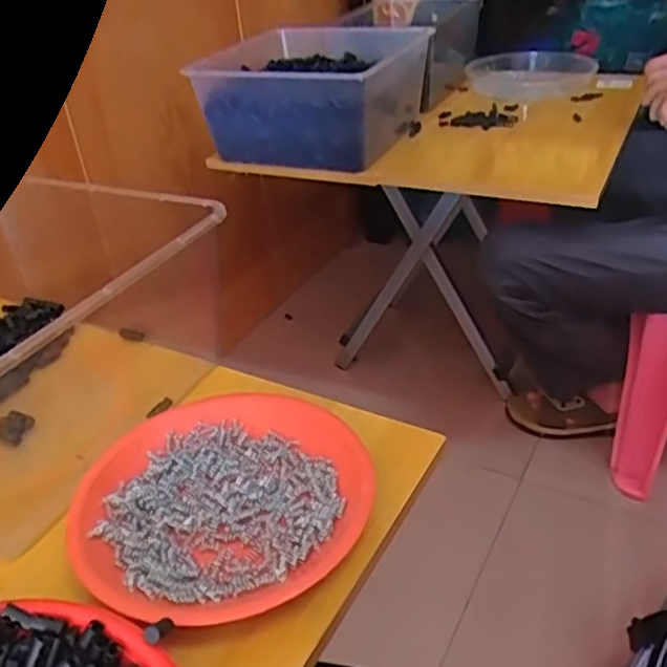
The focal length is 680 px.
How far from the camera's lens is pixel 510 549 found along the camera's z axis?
107.2 centimetres

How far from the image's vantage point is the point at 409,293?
153.7cm

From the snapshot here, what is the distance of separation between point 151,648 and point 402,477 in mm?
221

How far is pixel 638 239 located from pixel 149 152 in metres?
0.82

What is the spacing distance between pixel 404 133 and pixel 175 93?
0.41 metres

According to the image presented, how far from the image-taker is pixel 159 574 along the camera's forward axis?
1.352ft

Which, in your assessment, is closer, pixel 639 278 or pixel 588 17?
pixel 639 278

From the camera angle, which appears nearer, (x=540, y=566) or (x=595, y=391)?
(x=540, y=566)

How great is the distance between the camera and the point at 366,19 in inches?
57.12

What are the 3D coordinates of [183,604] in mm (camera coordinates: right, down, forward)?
(-86, 154, 389)

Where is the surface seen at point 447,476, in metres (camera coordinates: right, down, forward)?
(0.196, 0.247, 1.176)

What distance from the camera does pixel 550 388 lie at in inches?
47.57

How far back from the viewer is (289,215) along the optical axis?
142.3 centimetres

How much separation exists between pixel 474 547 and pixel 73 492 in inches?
29.94

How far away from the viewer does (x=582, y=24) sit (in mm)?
1601

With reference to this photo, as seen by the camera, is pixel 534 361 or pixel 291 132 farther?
pixel 534 361

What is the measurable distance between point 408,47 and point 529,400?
64.5 cm

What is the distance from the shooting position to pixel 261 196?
54.22 inches

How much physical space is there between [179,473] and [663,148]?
2.986 ft

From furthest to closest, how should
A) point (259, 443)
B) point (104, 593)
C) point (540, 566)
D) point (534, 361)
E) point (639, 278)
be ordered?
1. point (534, 361)
2. point (540, 566)
3. point (639, 278)
4. point (259, 443)
5. point (104, 593)

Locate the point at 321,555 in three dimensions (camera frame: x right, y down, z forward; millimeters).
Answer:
(-7, 136, 419)

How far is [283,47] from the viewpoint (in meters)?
1.18

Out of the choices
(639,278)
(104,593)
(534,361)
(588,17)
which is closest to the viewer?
(104,593)
